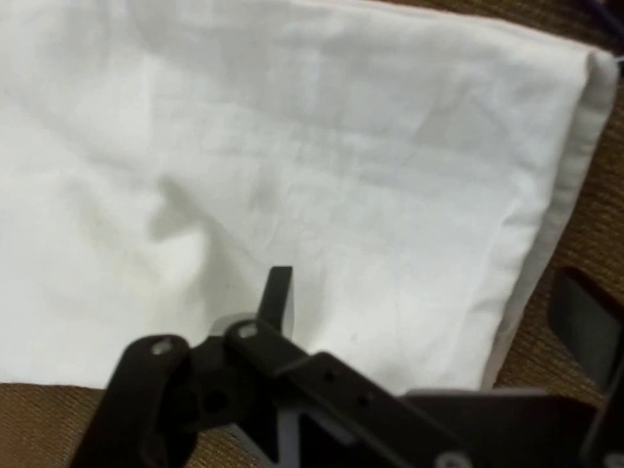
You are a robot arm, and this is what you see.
Depth order question: does the point at (116, 371) come after the point at (7, 155) going away from the camera? True or false? -> False.
From where the camera is, is the point at (425, 77) the more distant one compared to the point at (75, 39)? True or false? -> False.
I'm checking: the point at (127, 43) further than 150 millimetres from the camera? True or false? -> True.
How far does the point at (615, 212) lie from the point of view of this shot (millimeters)? Tell me briefly. -> About 173 millimetres.
please estimate depth for the point at (233, 220)
Give it in millimeters. Tell me briefly. -> It's roughly 211 millimetres from the lens.
